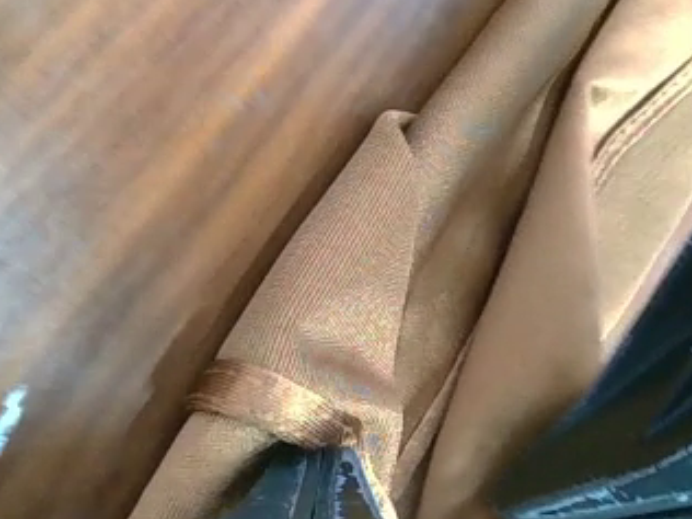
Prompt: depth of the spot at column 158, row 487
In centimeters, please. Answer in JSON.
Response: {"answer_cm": 12.4}

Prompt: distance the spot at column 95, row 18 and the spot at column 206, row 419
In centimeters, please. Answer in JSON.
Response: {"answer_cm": 5.7}

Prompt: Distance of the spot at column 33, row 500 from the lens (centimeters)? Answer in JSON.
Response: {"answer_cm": 11.3}

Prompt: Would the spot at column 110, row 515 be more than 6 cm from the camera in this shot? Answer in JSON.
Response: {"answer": true}

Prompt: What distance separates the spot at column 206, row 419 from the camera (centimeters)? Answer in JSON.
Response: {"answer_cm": 12.6}

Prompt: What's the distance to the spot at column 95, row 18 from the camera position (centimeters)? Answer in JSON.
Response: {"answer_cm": 10.8}

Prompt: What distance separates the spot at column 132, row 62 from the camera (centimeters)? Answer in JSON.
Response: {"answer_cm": 11.3}

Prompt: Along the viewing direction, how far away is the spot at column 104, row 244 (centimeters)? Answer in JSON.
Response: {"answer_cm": 11.5}

